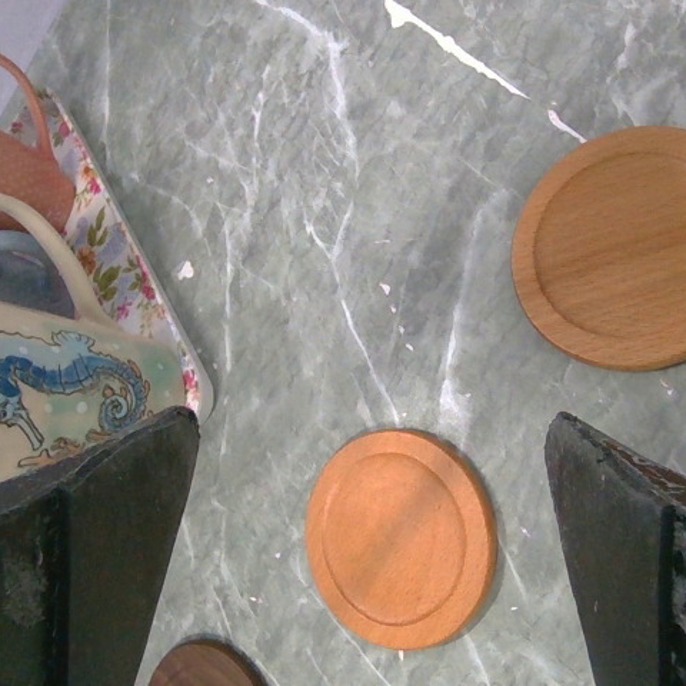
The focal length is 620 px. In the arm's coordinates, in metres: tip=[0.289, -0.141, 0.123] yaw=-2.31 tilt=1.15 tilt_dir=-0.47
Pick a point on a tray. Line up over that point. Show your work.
Tray: pixel (97, 232)
Going straight down, the gripper lands at: (518, 438)
Offset right in the image ≈ -0.274 m
Offset up in the image ≈ 0.133 m
Image right, in the arm's axes = (cos(yaw), sin(yaw)) = (cos(-2.31), sin(-2.31)) = (-0.674, -0.739)
Image up, in the arm's axes = (-sin(yaw), cos(yaw)) = (0.739, -0.674)
Move = offset right · image right + offset up · image up = -0.274 · (-0.674, -0.739) + 0.133 · (0.739, -0.674) = (0.283, 0.113) m
New position = tip + move = (0.289, -0.141) + (0.283, 0.113) = (0.572, -0.028) m
Distance to move = √(0.283² + 0.113²) = 0.305 m
Lined up before moving (within 0.02 m)? 0.305 ≥ 0.02, so no
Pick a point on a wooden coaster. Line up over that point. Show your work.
Wooden coaster: pixel (640, 242)
Going straight down, the gripper lands at: (518, 438)
Offset right in the image ≈ 0.051 m
Offset up in the image ≈ 0.070 m
Image right, in the arm's axes = (cos(yaw), sin(yaw)) = (cos(-2.31), sin(-2.31)) = (-0.674, -0.739)
Image up, in the arm's axes = (-sin(yaw), cos(yaw)) = (0.739, -0.674)
Move = offset right · image right + offset up · image up = 0.051 · (-0.674, -0.739) + 0.070 · (0.739, -0.674) = (0.017, -0.085) m
New position = tip + move = (0.289, -0.141) + (0.017, -0.085) = (0.306, -0.226) m
Distance to move = √(0.017² + (-0.085)²) = 0.087 m
Lined up before moving (within 0.02 m)? 0.087 ≥ 0.02, so no
